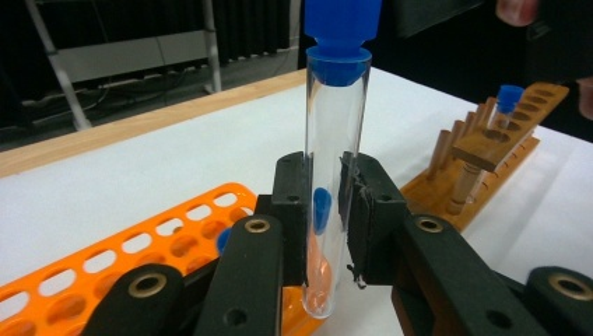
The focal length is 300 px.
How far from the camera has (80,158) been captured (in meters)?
0.344

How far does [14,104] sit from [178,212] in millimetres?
1523

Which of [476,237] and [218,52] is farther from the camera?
[218,52]

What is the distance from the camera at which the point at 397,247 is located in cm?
7.0

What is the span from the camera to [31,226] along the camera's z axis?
0.264m

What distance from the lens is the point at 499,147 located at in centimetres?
24.6

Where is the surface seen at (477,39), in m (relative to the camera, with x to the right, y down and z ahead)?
(0.521, -0.367, 0.860)

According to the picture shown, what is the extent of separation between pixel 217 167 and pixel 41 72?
1.941 metres

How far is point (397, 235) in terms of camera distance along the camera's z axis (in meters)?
0.069

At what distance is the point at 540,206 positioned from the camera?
0.318 meters

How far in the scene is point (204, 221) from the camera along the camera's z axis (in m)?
0.216

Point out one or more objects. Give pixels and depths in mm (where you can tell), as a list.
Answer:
- clear test tube (329, 140)
- blue cap (339, 27): 53 mm

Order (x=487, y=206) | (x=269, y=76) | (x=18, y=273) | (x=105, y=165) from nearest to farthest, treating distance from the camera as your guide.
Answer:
(x=18, y=273)
(x=487, y=206)
(x=105, y=165)
(x=269, y=76)

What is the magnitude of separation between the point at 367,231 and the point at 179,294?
4.3 cm

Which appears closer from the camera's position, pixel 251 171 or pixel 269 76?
pixel 251 171

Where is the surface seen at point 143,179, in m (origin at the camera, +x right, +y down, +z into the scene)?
(-0.162, 0.013, 0.320)

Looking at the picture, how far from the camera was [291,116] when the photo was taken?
449mm

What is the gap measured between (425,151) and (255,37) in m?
2.284
